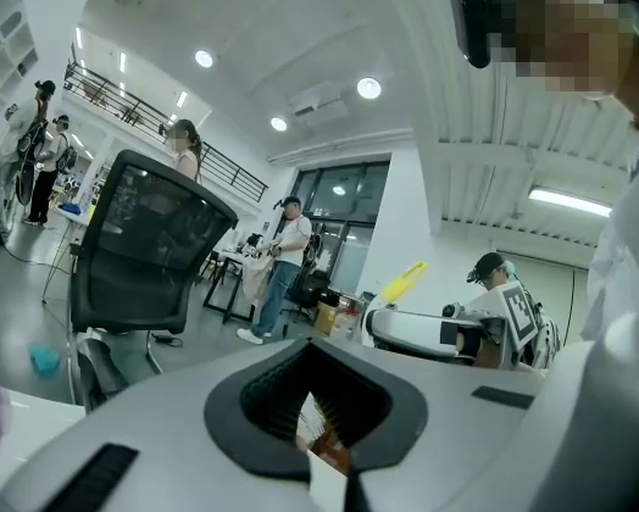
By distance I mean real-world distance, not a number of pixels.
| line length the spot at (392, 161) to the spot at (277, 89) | 3.58 m |
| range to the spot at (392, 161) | 4.06 m |
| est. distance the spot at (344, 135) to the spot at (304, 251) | 4.47 m |
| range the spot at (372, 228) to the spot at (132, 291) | 4.39 m |
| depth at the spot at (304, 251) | 1.99 m |
